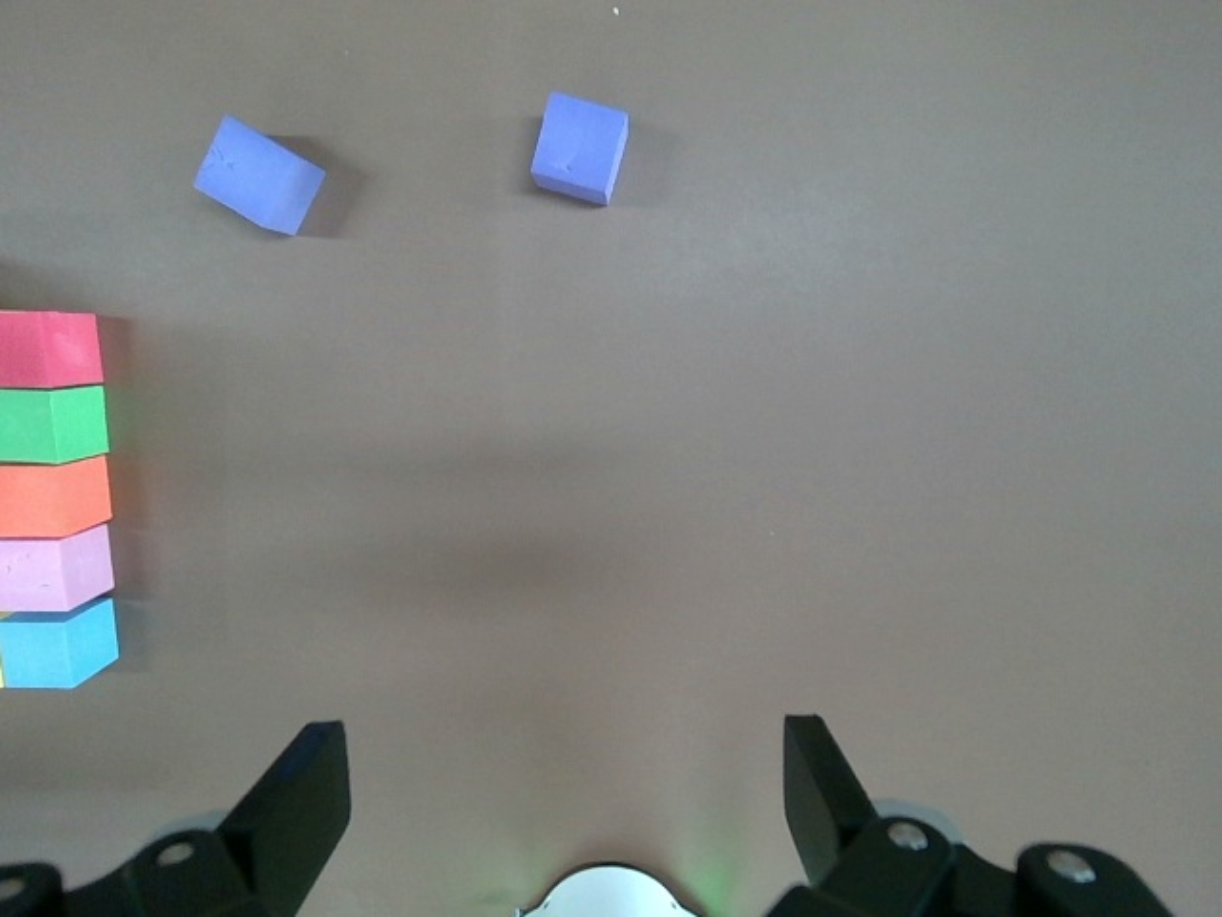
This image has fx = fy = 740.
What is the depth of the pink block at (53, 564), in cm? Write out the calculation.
Actual span ≈ 6.1 cm
Endpoints: (51, 539), (58, 609)
Span in the image = √((58 − 51)² + (609 − 539)²) = 70 px
Depth = focal length × actual span / span in the image = 740 × 6.1 / 70 = 64.5 cm
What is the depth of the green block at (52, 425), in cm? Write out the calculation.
Actual span ≈ 5.9 cm
Endpoints: (51, 390), (55, 462)
Span in the image = √((55 − 51)² + (462 − 390)²) = 72 px
Depth = focal length × actual span / span in the image = 740 × 5.9 / 72 = 60.6 cm
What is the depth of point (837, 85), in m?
0.592
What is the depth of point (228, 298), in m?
0.631
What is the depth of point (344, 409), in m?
0.647
